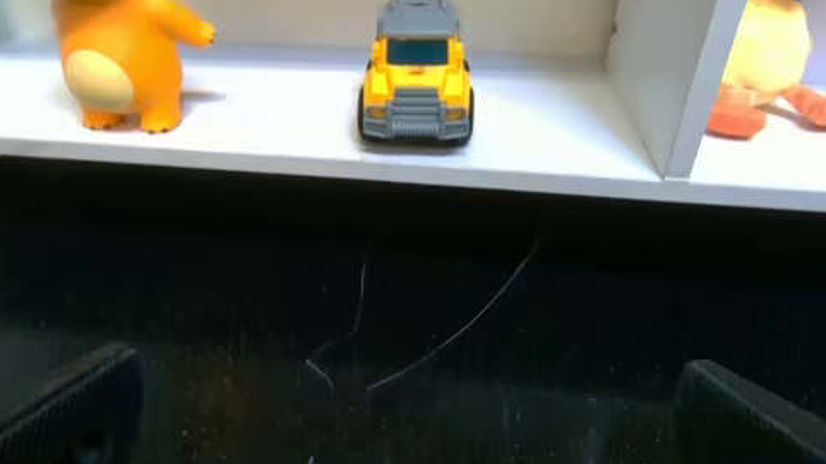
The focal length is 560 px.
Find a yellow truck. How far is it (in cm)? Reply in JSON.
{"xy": [415, 107], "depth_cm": 27.9}
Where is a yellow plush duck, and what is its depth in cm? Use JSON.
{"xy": [770, 55], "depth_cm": 31.8}
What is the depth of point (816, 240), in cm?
38.0
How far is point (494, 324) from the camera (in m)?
0.321
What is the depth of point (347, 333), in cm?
31.8
